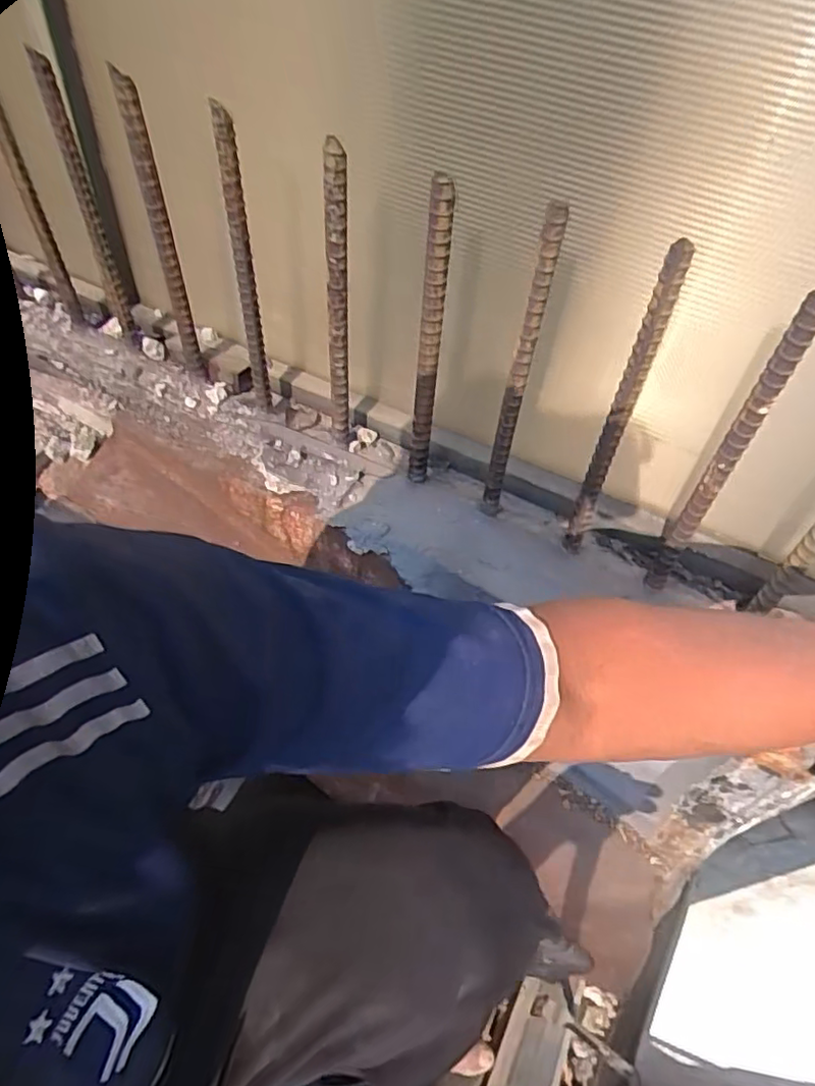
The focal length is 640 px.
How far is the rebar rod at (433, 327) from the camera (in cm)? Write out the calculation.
Opposite edges: (445, 174), (418, 483)
Physical size: about 30.9 cm
Size in pixels = sqrt((445 - 418)^2 + (483 - 174)^2) = 310 px
Distance = focal length * physical size / size in pixels = 640 * 30.9 / 310 = 63.8 cm
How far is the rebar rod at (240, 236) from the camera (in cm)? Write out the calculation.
Opposite edges: (219, 102), (266, 411)
Physical size: about 33.4 cm
Size in pixels = sqrt((266 - 219)^2 + (411 - 102)^2) = 313 px
Distance = focal length * physical size / size in pixels = 640 * 33.4 / 313 = 68.3 cm
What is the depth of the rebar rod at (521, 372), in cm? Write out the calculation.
Opposite edges: (561, 200), (486, 513)
Physical size: about 30.9 cm
Size in pixels = sqrt((561 - 486)^2 + (513 - 200)^2) = 322 px
Distance = focal length * physical size / size in pixels = 640 * 30.9 / 322 = 61.4 cm
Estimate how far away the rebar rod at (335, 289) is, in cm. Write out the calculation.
Opposite edges: (335, 137), (337, 440)
Physical size: about 30.9 cm
Size in pixels = sqrt((337 - 335)^2 + (440 - 137)^2) = 303 px
Distance = focal length * physical size / size in pixels = 640 * 30.9 / 303 = 65.3 cm
